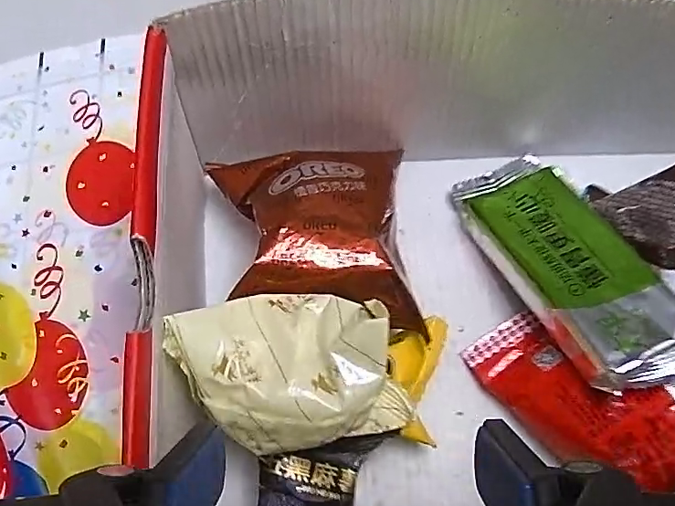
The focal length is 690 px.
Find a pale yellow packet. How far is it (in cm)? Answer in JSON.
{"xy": [284, 372], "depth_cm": 21.7}
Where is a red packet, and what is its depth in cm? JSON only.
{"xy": [659, 433], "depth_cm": 24.3}
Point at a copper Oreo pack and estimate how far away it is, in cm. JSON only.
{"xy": [320, 211], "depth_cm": 25.7}
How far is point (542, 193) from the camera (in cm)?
29.4
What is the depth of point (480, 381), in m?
0.28
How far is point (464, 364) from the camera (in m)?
0.29
